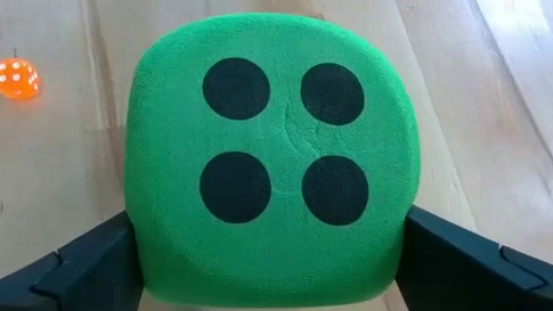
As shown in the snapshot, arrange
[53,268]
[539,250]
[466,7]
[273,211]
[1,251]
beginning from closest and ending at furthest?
[53,268] → [273,211] → [1,251] → [539,250] → [466,7]

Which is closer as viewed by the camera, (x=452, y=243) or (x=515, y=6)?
(x=452, y=243)

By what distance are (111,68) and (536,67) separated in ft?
0.755

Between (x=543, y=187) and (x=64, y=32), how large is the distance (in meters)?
0.254

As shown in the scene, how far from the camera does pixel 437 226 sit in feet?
0.298

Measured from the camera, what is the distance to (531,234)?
0.190 m

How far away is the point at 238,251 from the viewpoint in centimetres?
8.6

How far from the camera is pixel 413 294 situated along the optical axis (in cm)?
9.3

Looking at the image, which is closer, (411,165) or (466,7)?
(411,165)

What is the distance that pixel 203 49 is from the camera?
0.094 metres

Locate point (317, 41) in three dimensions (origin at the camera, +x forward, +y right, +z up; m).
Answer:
(0.099, 0.011, 0.030)

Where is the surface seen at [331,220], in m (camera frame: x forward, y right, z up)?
(0.090, 0.013, -0.016)

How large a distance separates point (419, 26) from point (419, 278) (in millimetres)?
167

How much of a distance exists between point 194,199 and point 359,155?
4.2cm

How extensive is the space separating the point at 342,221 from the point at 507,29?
0.198m

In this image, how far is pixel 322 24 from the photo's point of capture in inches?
3.96

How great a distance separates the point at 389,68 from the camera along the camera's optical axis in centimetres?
10.1

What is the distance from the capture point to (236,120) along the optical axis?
9.1cm

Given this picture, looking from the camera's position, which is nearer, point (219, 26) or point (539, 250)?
point (219, 26)

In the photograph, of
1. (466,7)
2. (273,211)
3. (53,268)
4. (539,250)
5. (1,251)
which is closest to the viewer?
(53,268)

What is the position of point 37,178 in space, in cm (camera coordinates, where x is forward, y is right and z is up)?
(15.6, -10.7, -1.0)

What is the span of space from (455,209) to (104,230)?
0.164 m

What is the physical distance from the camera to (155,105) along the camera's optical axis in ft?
0.293
